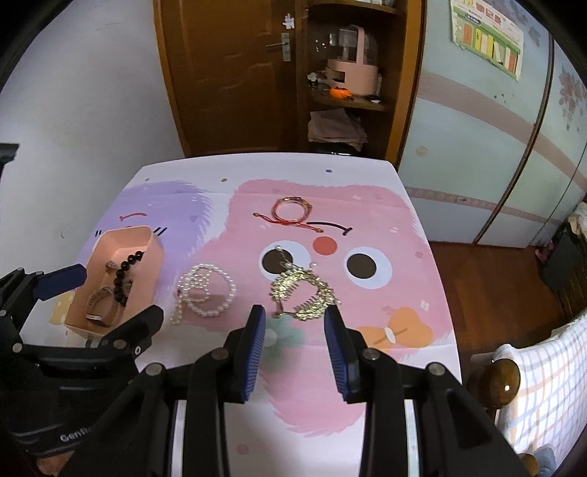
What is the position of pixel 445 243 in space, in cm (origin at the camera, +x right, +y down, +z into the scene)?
(95.4, -5.9, 118.4)

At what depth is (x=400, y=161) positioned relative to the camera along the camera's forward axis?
0.79 meters

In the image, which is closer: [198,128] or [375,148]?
[375,148]

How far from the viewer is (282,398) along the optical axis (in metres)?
0.19

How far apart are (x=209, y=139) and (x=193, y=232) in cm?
136.5

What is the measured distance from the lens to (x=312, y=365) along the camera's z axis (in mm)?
212

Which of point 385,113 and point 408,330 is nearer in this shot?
point 408,330

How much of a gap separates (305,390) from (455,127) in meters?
0.98

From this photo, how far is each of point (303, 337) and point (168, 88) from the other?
1629mm

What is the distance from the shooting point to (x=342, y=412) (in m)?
0.18

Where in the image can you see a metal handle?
[280,46]

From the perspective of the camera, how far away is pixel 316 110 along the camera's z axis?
3.883 feet

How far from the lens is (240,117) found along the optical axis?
48.98 inches

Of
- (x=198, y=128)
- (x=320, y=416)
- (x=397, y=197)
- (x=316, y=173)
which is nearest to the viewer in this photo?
(x=320, y=416)

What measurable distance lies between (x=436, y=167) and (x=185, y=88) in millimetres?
1514

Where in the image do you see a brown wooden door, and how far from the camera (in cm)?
(228, 73), 99.5 cm

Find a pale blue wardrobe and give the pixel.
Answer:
(477, 146)

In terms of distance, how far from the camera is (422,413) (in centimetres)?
5.1

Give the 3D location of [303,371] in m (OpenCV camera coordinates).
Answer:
(0.010, 0.121, 0.208)

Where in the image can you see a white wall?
(84, 121)

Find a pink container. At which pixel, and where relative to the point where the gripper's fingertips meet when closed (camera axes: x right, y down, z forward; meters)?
[354,75], offset (0.231, -0.723, 0.514)

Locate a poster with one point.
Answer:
(488, 35)

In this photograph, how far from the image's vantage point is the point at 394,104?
60.4 centimetres
